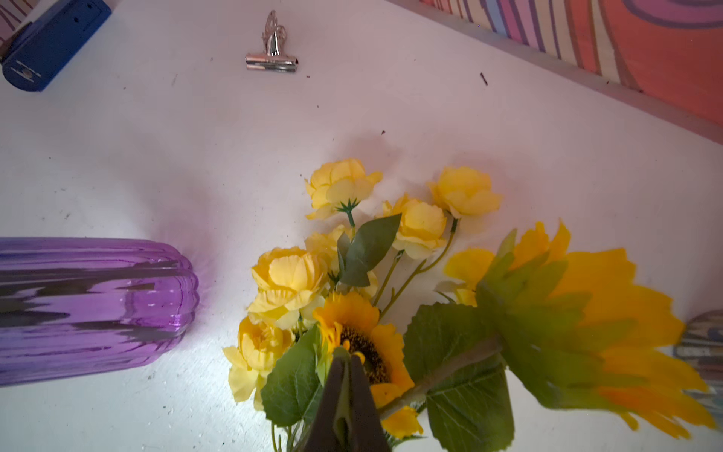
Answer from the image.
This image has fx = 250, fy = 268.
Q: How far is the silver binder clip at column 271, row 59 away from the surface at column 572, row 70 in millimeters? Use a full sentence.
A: From the silver binder clip at column 271, row 59 to the surface at column 572, row 70 it is 319 millimeters.
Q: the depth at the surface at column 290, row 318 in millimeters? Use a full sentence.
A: Seen from the camera, the surface at column 290, row 318 lies at a depth of 172 millimeters.
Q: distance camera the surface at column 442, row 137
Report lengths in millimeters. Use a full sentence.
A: The photo places the surface at column 442, row 137 at a depth of 251 millimeters.
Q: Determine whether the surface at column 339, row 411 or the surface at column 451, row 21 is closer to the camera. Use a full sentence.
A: Looking at the surface at column 339, row 411 and the surface at column 451, row 21, the camera sits closer to the surface at column 339, row 411.
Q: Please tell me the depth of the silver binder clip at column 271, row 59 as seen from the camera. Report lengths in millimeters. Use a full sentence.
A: The z-distance from the camera to the silver binder clip at column 271, row 59 is 294 millimeters.
